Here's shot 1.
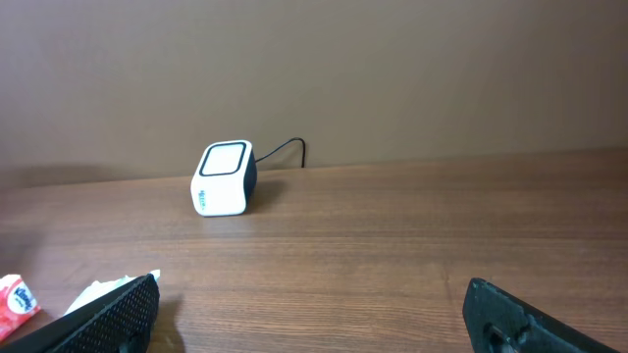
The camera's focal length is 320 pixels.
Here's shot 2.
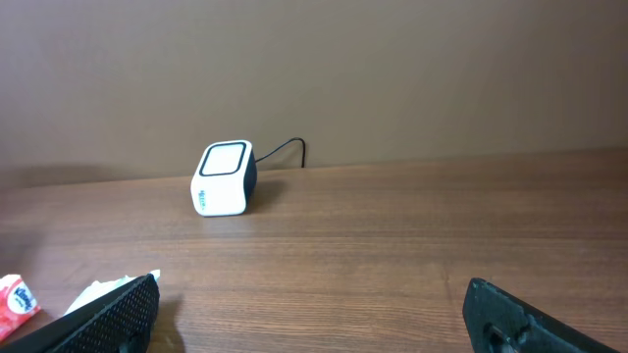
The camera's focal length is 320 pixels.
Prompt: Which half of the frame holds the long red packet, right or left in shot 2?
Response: left

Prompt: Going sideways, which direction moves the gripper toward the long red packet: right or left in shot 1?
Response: left

